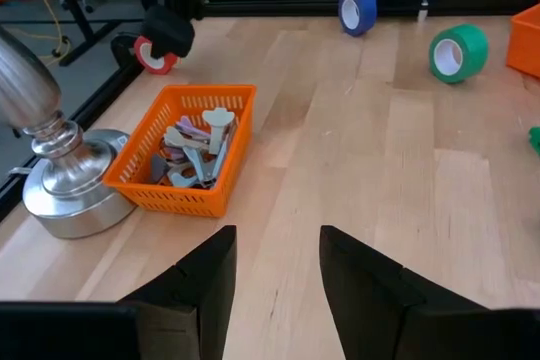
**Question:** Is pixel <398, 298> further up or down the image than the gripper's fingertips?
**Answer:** down

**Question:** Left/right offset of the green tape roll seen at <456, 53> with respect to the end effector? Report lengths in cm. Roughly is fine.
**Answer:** right by 23 cm

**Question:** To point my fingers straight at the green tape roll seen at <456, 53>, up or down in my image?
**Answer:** up

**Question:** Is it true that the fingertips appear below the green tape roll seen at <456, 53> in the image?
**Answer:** yes

